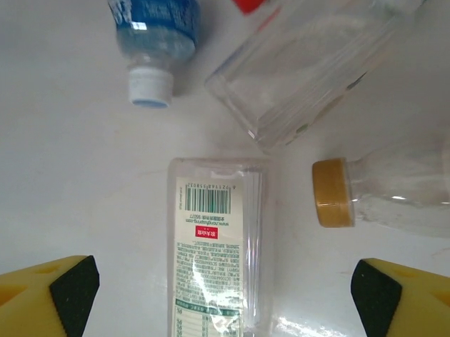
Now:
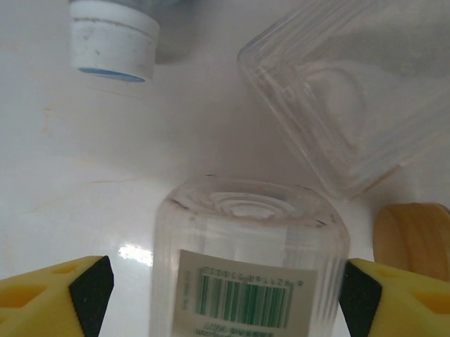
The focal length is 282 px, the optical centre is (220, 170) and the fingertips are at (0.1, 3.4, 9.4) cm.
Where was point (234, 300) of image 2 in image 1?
[202, 199]
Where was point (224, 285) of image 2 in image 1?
[197, 192]
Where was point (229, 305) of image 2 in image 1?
[200, 202]
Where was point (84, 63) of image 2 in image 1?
[134, 98]
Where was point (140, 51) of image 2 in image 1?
[162, 89]
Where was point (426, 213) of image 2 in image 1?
[330, 162]
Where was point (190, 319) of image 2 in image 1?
[183, 214]
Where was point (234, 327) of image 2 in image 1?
[204, 215]
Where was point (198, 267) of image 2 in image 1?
[185, 184]
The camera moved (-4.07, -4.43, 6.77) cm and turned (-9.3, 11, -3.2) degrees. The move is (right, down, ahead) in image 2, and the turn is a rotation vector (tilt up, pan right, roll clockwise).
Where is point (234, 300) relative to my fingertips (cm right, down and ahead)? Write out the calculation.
Match in image 1: (202, 199)
Lens distortion: small
Corrected for the turn = (202, 199) rotated by (9.3, -11, 3.2) degrees = (146, 151)
Disparity in y = 151 - 300 = -149 px
Pixels from centre = 151 - 170 = -19 px
Depth = (focal length * move down - pixels from centre * move ahead) / disparity = (282 * (-4.43) - (-19) * 6.77) / (-149) = (-1249.26 - (-128.63)) / (-149) = -1120.63 / (-149) = 7.5 cm
Right of the camera = (x - centre x) * depth / focal length = (234 - 220) * 7.5 / 282 = 0.4 cm
Down from the camera = (y - centre y) * depth / focal length = (300 - 170) * 7.5 / 282 = 3.5 cm
Offset = (right, down, depth) - fingertips = (0.4, 3.5, 7.5) - (0.1, 3.4, 9.4) = (0.3, 0.1, -1.9) cm
Between the fingers? yes
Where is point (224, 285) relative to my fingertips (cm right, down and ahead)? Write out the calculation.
Match in image 1: (197, 192)
Lens distortion: small
Corrected for the turn = (197, 192) rotated by (9.3, -11, 3.2) degrees = (141, 143)
Disparity in y = 143 - 285 = -142 px
Pixels from centre = 143 - 170 = -27 px
Depth = (focal length * move down - pixels from centre * move ahead) / disparity = (282 * (-4.43) - (-27) * 6.77) / (-142) = (-1249.26 - (-182.79)) / (-142) = -1066.47 / (-142) = 7.5 cm
Right of the camera = (x - centre x) * depth / focal length = (224 - 220) * 7.5 / 282 = 0.1 cm
Down from the camera = (y - centre y) * depth / focal length = (285 - 170) * 7.5 / 282 = 3.1 cm
Offset = (right, down, depth) - fingertips = (0.1, 3.1, 7.5) - (0.1, 3.4, 9.4) = (0.0, -0.3, -1.9) cm
Between the fingers? maybe
